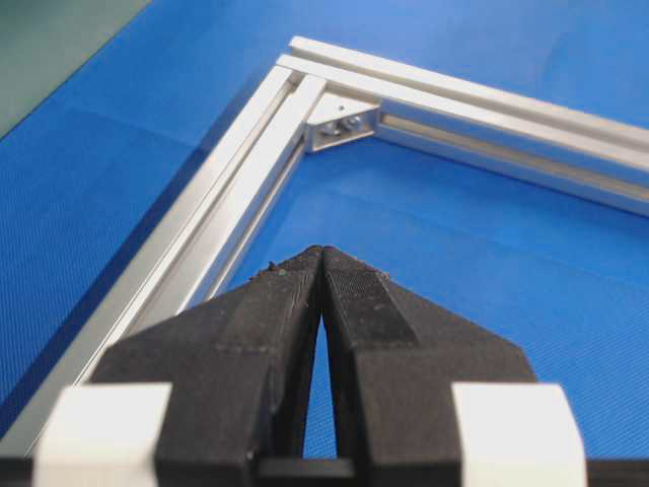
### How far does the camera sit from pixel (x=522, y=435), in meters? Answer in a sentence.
The distance between the lens and pixel (x=522, y=435) is 0.062 m.

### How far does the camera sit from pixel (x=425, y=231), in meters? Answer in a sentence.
The distance between the lens and pixel (x=425, y=231) is 0.266 m.

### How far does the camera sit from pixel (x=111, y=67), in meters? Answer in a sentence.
The distance between the lens and pixel (x=111, y=67) is 0.329 m.

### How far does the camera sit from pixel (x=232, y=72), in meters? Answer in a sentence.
The distance between the lens and pixel (x=232, y=72) is 0.332 m.

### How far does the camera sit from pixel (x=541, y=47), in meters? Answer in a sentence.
The distance between the lens and pixel (x=541, y=47) is 0.360 m.

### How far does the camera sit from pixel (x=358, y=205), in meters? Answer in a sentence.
The distance between the lens and pixel (x=358, y=205) is 0.274 m.

